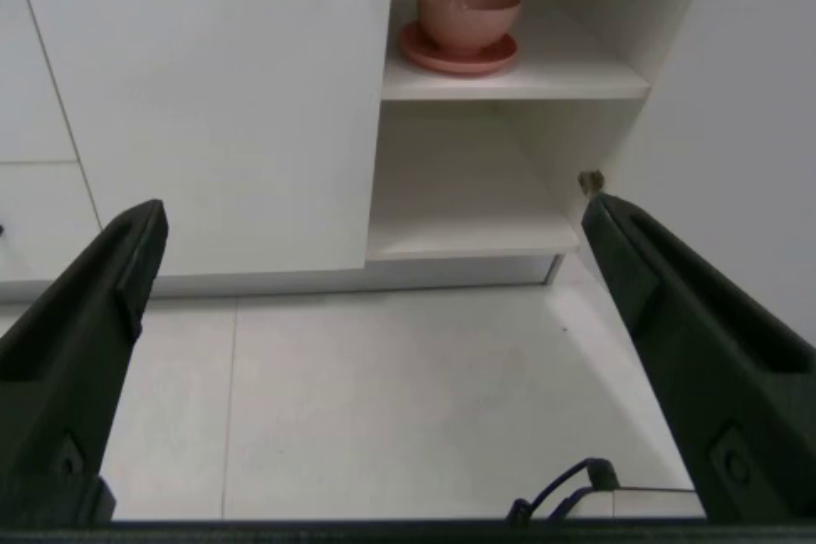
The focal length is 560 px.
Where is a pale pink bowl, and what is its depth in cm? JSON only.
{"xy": [452, 20], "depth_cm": 72.4}
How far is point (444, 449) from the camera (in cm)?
77.2
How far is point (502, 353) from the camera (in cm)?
88.6
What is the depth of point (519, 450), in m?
0.78
